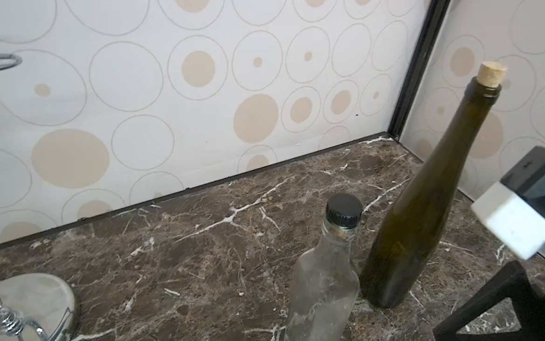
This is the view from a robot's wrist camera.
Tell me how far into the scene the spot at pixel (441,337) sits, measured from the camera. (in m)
0.220 m
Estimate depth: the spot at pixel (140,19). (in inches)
19.1 in
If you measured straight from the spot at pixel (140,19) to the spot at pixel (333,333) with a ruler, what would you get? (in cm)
47.4 cm
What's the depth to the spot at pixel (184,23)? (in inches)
20.3 in
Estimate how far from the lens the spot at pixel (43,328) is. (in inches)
16.0 in
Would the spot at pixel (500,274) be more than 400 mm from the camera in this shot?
no
